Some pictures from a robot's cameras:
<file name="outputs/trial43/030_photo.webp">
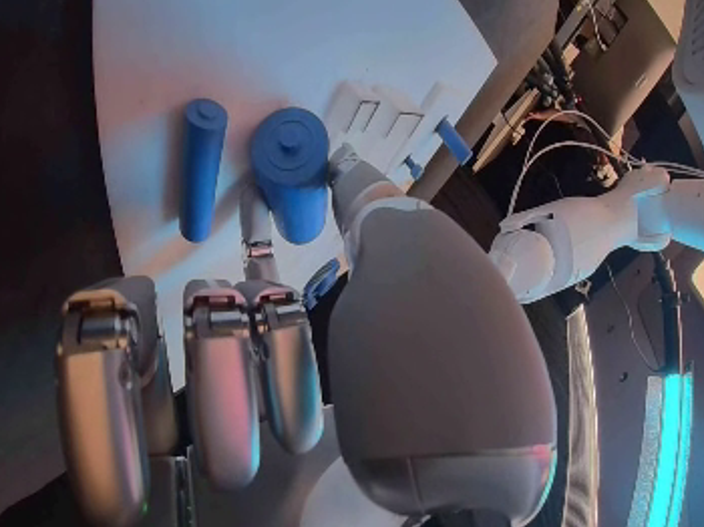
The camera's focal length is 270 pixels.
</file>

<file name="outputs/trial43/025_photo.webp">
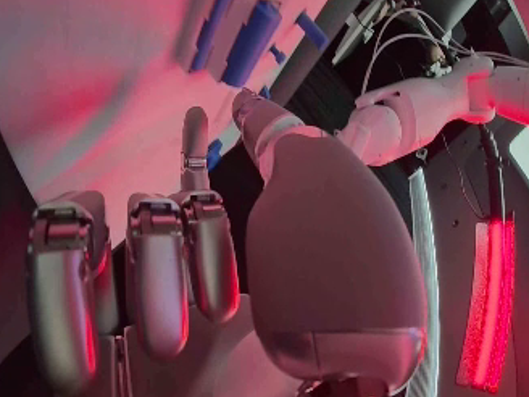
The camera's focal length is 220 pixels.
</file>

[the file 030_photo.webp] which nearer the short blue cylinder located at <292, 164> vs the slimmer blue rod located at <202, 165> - The slimmer blue rod.
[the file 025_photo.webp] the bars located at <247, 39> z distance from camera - 5.6 inches.
